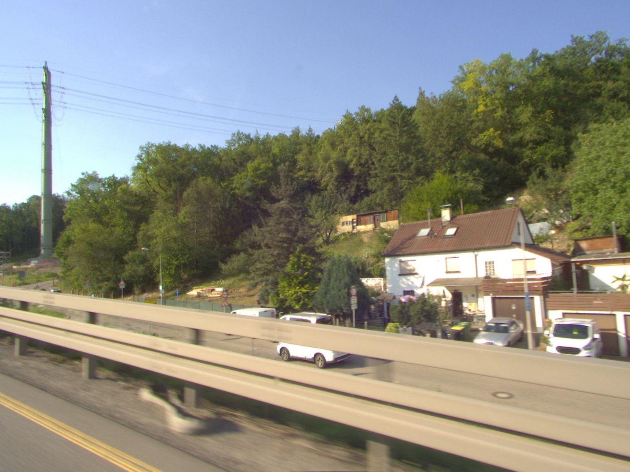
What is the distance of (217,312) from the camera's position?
3736cm

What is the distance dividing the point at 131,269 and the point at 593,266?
5733 centimetres

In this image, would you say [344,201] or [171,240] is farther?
[344,201]

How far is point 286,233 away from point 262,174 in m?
43.4

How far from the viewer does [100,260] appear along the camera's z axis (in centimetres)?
6355

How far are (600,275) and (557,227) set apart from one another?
1205 cm

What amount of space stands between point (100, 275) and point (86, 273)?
266 centimetres

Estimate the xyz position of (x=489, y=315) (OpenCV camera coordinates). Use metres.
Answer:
(11.66, 5.09, 25.18)

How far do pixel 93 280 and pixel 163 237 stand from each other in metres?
16.5

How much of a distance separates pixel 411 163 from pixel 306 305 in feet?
92.0

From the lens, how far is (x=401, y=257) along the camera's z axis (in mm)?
33166

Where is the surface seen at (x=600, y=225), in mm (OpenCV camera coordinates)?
(23074, -844, 30189)

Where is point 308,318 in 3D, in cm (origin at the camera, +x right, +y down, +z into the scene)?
(-39, 496, 2421)

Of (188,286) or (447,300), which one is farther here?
(188,286)

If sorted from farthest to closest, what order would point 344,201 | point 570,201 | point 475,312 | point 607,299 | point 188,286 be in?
1. point 344,201
2. point 188,286
3. point 570,201
4. point 475,312
5. point 607,299

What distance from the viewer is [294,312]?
30.3m

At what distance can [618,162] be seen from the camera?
103 ft

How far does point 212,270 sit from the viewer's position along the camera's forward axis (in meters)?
61.1

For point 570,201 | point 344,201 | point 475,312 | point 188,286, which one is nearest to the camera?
point 475,312

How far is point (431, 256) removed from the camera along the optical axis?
1227 inches

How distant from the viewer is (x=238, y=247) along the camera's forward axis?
6683 centimetres

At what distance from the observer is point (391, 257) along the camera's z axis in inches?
1330

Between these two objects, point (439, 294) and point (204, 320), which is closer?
point (439, 294)
